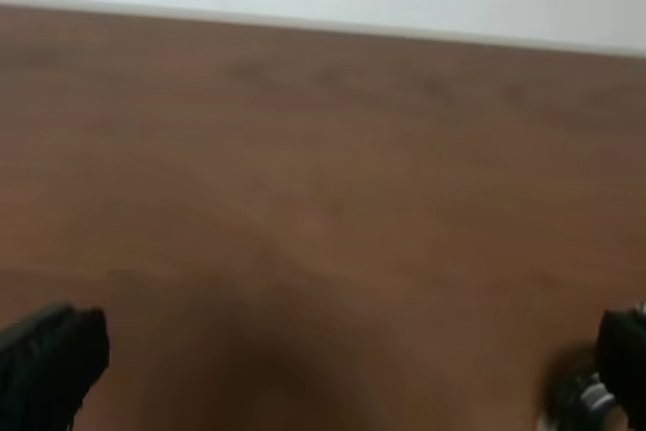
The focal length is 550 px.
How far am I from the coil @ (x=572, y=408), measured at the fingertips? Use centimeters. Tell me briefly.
It's 29.7 centimeters.

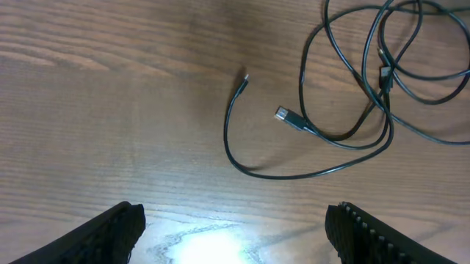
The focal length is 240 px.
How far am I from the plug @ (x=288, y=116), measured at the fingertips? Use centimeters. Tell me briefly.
It's 23.4 centimeters.

